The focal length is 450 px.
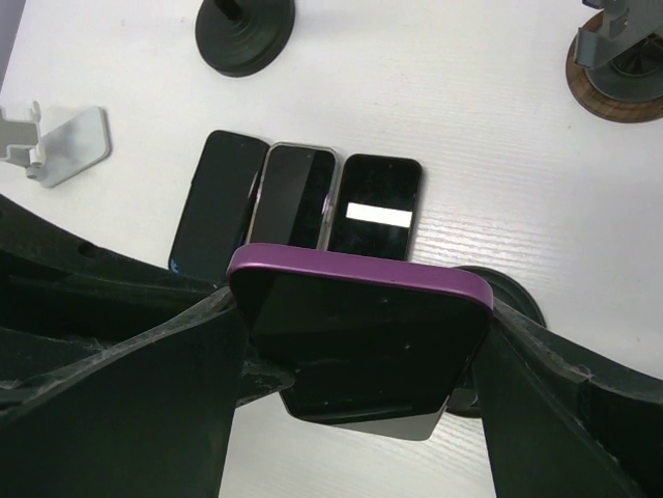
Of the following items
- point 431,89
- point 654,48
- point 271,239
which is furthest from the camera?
point 271,239

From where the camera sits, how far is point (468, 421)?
0.331m

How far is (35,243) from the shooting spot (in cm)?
16.4

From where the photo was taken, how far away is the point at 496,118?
0.347 meters

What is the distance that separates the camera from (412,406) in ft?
0.541

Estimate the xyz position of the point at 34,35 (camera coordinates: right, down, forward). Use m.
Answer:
(-0.386, -0.278, 0.610)

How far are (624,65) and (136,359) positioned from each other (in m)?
0.361

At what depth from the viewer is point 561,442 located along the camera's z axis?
76 millimetres

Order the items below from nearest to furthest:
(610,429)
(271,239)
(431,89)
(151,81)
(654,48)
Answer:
(610,429)
(654,48)
(431,89)
(271,239)
(151,81)

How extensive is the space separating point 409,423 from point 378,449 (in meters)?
0.194

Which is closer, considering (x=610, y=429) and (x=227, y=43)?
(x=610, y=429)

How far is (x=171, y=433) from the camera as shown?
89 mm

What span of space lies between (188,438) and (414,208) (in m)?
0.291

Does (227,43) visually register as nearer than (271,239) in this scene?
No

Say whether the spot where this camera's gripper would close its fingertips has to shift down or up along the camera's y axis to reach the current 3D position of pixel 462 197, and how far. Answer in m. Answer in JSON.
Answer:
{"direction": "up", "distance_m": 0.059}

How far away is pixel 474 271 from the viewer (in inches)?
13.17

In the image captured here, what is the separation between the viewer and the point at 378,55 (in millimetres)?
398

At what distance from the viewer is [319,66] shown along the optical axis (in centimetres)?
42.3

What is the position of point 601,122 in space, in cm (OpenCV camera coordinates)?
(20.1, -9.4, 31.5)

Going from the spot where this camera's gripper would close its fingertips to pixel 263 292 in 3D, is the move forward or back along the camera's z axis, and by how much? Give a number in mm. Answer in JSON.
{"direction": "back", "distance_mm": 30}

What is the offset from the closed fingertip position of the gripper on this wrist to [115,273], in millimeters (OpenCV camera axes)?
(-90, -9, 24)

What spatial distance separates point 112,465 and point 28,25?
0.738 m

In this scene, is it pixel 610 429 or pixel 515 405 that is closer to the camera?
pixel 610 429

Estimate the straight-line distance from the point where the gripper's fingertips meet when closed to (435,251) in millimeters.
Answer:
221

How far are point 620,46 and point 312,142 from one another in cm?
25.2

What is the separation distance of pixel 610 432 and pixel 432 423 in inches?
5.08

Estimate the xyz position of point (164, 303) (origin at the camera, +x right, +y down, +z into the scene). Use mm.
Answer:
(-61, 20, 170)
